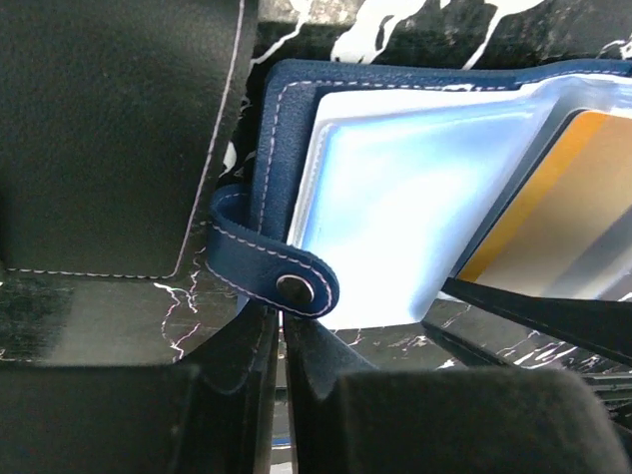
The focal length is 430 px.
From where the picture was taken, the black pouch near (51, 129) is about 2.8 inches away.
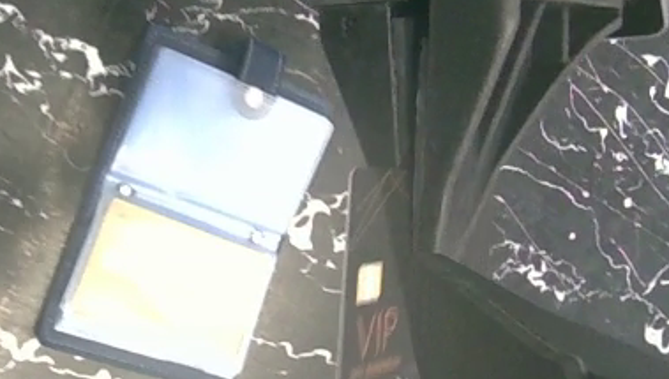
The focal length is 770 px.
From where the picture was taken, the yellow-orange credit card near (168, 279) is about 13.9 inches away.
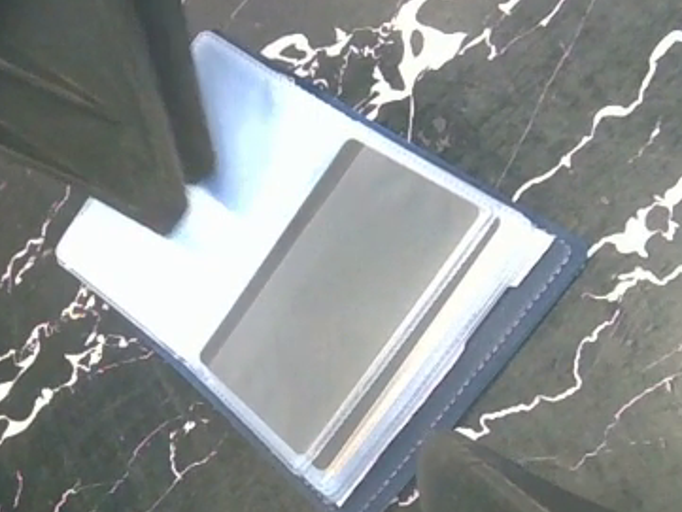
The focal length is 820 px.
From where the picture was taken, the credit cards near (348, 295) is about 9.6 inches away.
